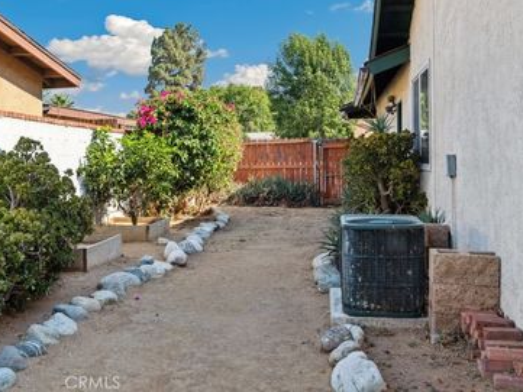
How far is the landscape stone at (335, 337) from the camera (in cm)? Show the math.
Edges: (320, 347), (349, 330)
Physical span: about 27.4 cm
Apparent span = sqrt((349 - 320)^2 + (347 - 330)^2) = 34 px
Focal length: about 570 px
Distance = focal length * physical span / apparent span = 570 * 27.4 / 34 = 459.4 cm
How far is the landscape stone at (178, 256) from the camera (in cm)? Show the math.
Edges: (166, 257), (188, 257)
Physical span: about 31.0 cm
Apparent span = 188 - 166 = 22 px
Distance = focal length * physical span / apparent span = 570 * 31.0 / 22 = 803.2 cm
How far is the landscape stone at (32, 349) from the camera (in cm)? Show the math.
Edges: (14, 345), (46, 351)
Physical span: about 26.6 cm
Apparent span = sqrt((46 - 14)^2 + (351 - 345)^2) = 33 px
Distance = focal length * physical span / apparent span = 570 * 26.6 / 33 = 459.5 cm
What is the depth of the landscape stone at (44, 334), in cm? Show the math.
Edges: (28, 327), (58, 342)
Physical span: about 29.4 cm
Apparent span = sqrt((58 - 28)^2 + (342 - 327)^2) = 34 px
Distance = focal length * physical span / apparent span = 570 * 29.4 / 34 = 492.9 cm
